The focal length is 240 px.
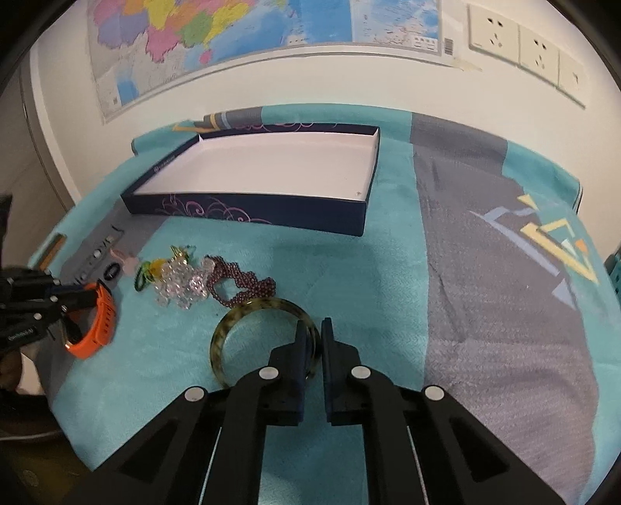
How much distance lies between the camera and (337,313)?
5.37 inches

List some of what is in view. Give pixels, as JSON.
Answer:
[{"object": "mottled green-brown bangle", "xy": [233, 326]}]

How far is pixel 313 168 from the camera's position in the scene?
0.818 ft

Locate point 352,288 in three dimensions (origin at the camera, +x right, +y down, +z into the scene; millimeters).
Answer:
(25, 12, 147)

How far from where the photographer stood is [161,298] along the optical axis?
0.501 feet

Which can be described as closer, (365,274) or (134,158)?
(365,274)

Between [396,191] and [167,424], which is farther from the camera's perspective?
[396,191]

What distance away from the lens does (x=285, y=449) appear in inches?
3.52

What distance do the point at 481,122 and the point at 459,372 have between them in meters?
0.38

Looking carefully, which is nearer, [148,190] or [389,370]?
[389,370]

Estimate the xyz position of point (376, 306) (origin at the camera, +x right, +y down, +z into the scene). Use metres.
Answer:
(0.039, 0.022, 0.137)

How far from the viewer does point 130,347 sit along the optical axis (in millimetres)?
127

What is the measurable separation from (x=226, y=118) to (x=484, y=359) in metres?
0.51

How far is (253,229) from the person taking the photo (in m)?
0.19

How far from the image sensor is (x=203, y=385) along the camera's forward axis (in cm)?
11.3

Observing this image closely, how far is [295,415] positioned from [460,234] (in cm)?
18.3

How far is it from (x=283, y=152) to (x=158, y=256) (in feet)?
0.66

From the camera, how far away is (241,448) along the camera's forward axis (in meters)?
0.04
